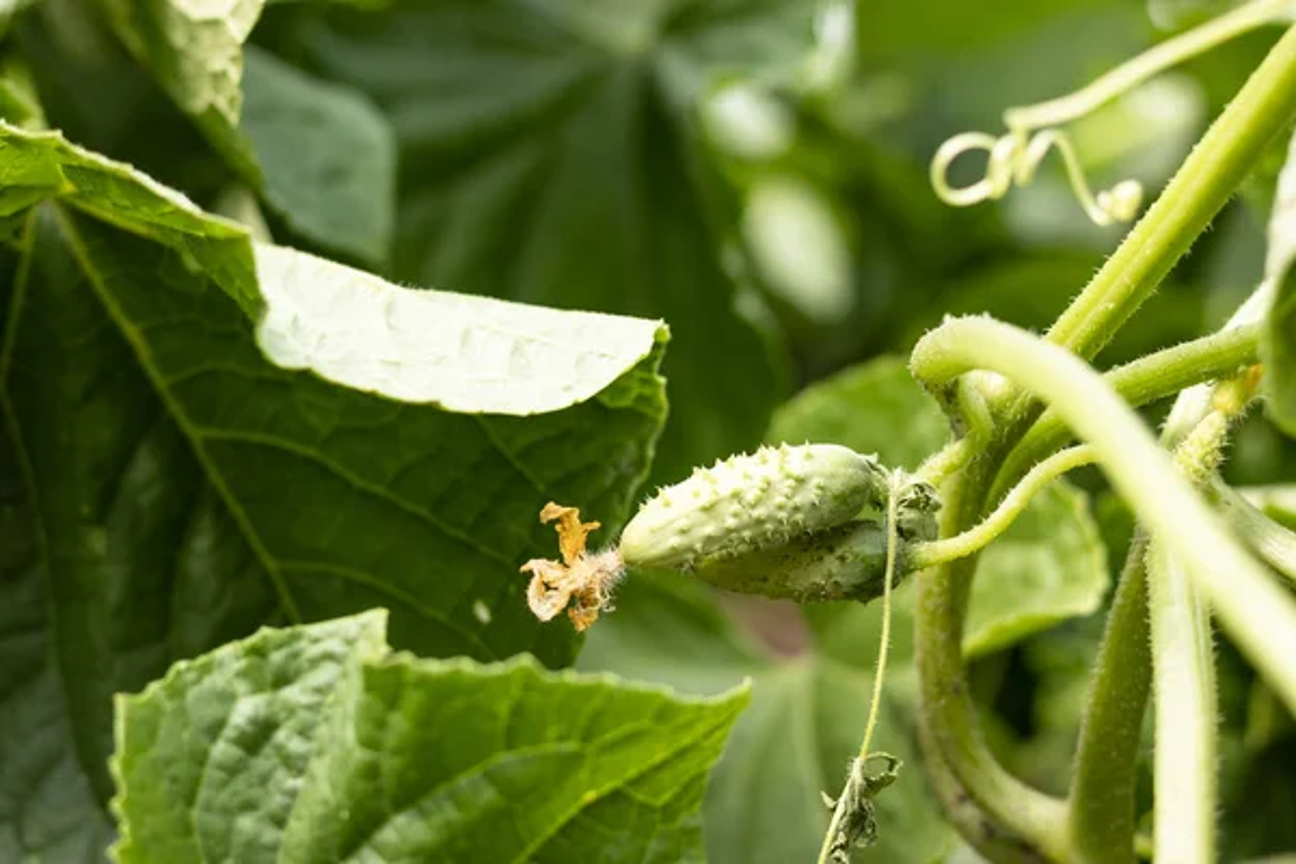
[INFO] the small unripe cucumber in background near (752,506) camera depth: 13.3 inches
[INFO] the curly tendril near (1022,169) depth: 15.7 inches
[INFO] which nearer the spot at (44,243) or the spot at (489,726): the spot at (489,726)
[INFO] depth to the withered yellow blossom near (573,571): 13.8 inches
